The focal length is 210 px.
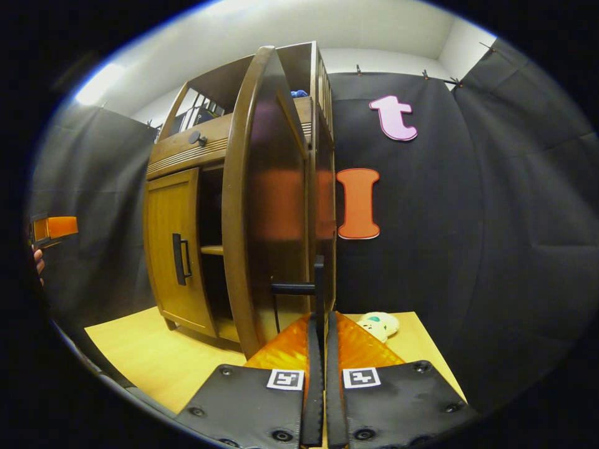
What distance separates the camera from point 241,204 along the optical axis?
0.367 ft

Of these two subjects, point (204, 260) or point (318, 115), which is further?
point (204, 260)

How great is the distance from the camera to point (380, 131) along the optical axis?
0.71m

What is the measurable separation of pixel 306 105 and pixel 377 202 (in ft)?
1.65

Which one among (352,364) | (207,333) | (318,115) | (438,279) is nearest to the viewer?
(352,364)

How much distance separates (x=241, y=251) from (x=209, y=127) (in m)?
0.50

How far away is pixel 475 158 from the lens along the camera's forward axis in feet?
1.86

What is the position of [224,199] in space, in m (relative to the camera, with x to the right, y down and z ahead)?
(-0.047, -0.018, 0.117)

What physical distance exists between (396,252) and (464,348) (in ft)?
2.13

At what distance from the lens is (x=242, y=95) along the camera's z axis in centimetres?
11.3

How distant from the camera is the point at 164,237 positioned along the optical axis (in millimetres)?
488

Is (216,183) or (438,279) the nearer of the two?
(216,183)

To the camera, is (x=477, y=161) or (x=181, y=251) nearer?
(x=181, y=251)

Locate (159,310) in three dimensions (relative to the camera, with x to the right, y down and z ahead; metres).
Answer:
(-0.524, 0.344, 0.535)

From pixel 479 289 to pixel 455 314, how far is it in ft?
0.55

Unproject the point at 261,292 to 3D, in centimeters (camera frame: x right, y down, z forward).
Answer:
(-2.7, 5.2, 12.9)

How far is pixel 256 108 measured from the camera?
11.5 cm

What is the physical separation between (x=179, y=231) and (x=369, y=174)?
68.6 cm

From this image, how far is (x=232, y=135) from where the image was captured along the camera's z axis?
0.371 feet

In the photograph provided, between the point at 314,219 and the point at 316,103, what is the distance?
0.30 metres

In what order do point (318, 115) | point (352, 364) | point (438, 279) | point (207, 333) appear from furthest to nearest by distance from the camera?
point (438, 279)
point (207, 333)
point (318, 115)
point (352, 364)

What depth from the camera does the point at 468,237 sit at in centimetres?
58.9

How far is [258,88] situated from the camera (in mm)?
111
